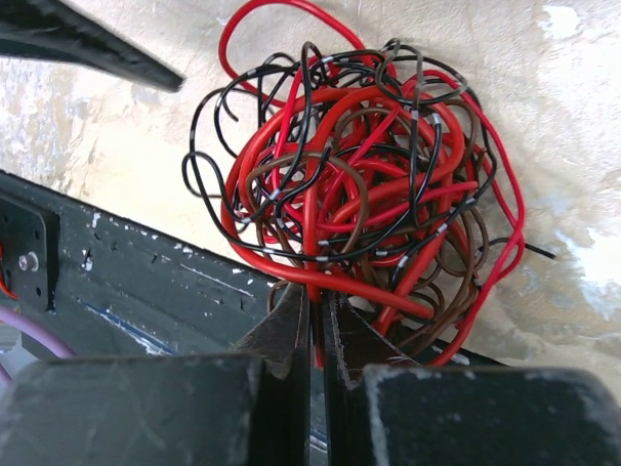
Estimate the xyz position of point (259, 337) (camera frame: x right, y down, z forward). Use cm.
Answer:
(-1.1, 2.3, 9.0)

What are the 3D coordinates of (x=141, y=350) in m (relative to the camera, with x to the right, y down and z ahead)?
(-0.096, 0.067, 0.231)

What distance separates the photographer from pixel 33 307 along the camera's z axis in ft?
0.951

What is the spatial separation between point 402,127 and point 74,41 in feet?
0.290

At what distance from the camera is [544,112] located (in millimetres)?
118

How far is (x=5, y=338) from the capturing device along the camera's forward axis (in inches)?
12.92

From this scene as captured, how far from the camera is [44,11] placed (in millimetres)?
89

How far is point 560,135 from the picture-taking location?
0.382 feet

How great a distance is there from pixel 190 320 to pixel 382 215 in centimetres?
14.3

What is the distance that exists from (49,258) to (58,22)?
219 mm

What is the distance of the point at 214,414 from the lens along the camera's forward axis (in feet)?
0.102

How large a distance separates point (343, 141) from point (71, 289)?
230 mm

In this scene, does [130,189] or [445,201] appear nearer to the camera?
[445,201]

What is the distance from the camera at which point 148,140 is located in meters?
0.212

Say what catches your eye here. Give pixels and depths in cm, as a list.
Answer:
- dark mounting rail (141, 285): 22.8 cm
- snarl (356, 183): 10.5 cm

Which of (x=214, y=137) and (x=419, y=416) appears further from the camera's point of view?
(x=214, y=137)

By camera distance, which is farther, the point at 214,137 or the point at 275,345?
the point at 214,137

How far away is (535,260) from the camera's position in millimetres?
125
